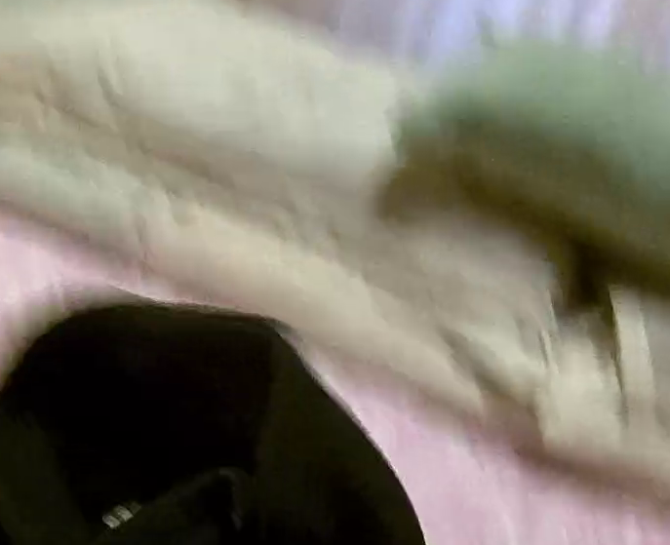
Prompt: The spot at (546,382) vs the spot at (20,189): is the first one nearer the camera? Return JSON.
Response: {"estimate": true}

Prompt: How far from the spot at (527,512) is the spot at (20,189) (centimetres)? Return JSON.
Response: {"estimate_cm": 53.7}

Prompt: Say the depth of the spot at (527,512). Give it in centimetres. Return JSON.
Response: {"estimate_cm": 54.1}

